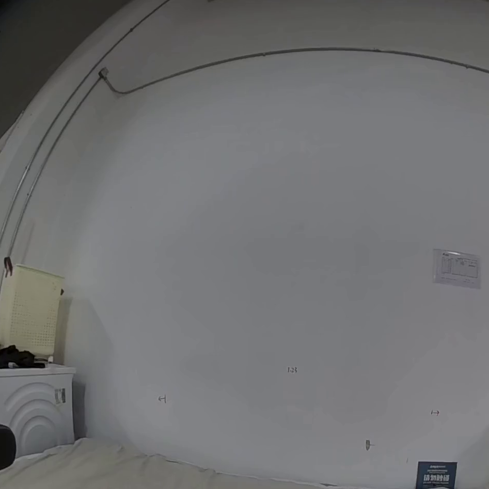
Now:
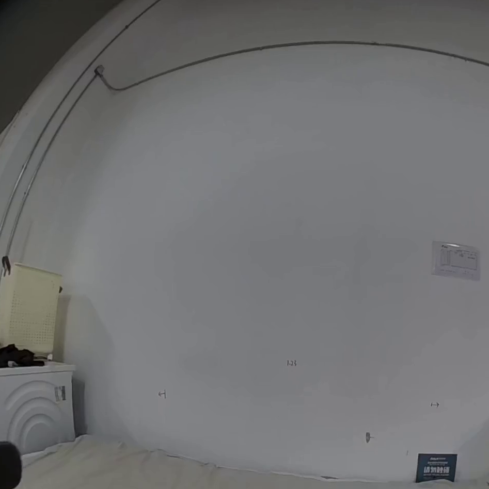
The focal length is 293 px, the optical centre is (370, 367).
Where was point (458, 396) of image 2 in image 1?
[458, 404]
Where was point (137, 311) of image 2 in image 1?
[138, 315]
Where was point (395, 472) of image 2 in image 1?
[395, 480]
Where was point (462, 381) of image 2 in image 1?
[462, 389]
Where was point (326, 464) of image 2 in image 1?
[326, 472]
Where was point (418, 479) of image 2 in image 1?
[418, 487]
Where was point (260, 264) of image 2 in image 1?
[261, 270]
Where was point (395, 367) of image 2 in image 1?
[395, 375]
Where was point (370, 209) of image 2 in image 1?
[371, 217]
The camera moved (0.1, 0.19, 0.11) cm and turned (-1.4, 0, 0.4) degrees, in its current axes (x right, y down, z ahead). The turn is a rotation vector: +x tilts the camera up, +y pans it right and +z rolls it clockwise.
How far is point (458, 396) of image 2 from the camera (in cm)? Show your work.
In image 1: (458, 404)
Lens distortion: small
With the camera's turn undone = (458, 404) rotated by (1.4, 0, -0.4) degrees = (458, 396)
Disparity in x = 458 − 458 = 0 px, too small to triangulate
Estimated depth ≈ 120.7 cm
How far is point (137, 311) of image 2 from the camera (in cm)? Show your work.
In image 1: (138, 315)
Lens distortion: too large to triangulate
Estimated depth ≈ 113.7 cm
